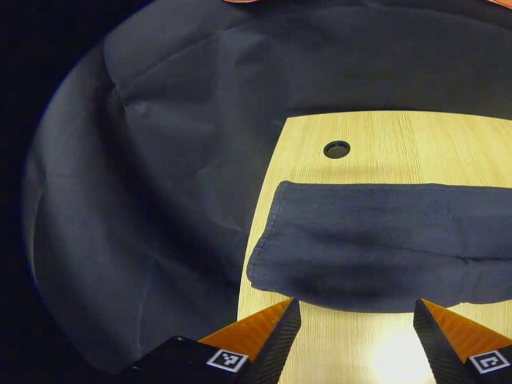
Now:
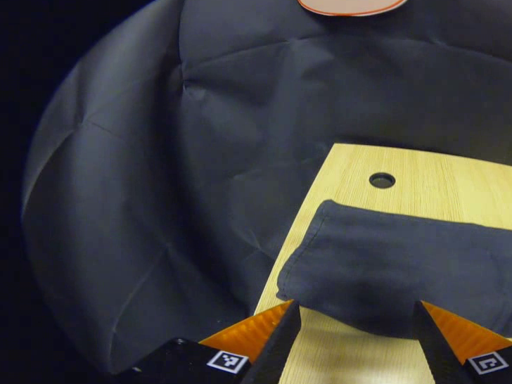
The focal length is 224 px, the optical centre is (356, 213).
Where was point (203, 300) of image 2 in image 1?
[203, 298]
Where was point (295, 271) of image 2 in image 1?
[260, 263]
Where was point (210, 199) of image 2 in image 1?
[183, 199]
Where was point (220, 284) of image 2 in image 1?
[215, 278]
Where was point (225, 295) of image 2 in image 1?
[222, 283]
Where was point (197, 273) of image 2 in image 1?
[191, 274]
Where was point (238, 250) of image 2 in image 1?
[223, 241]
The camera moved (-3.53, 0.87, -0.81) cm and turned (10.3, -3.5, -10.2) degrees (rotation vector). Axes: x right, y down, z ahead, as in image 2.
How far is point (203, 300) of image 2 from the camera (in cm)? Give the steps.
In image 1: (203, 298)
Lens distortion: too large to triangulate
Depth ≈ 54.8 cm
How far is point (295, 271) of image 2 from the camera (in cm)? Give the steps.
In image 1: (260, 263)
Lens distortion: too large to triangulate
Depth ≈ 21.8 cm
